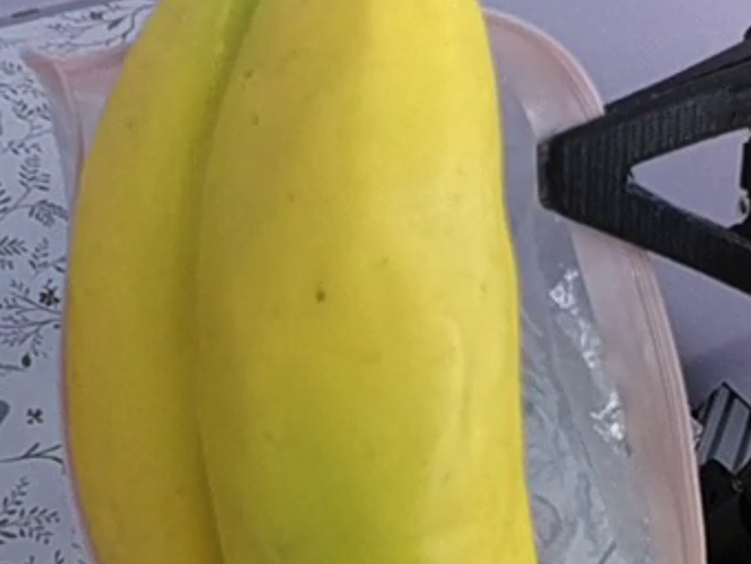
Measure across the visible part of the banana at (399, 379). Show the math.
True span ≈ 3.1 cm
Opposite edges: (201, 396), (519, 370)
Apparent span = √((519 − 201)² + (396 − 370)²) = 319 px
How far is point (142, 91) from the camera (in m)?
0.08
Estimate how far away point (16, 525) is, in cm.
34.1
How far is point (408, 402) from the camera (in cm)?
6.4
